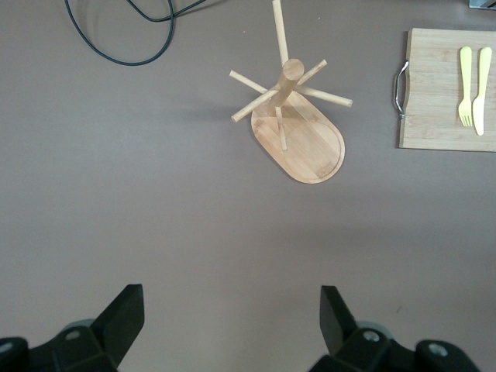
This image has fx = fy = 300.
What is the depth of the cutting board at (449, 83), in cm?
59.7
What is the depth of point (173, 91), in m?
0.620
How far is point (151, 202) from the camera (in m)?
0.641
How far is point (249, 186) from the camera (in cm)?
64.0
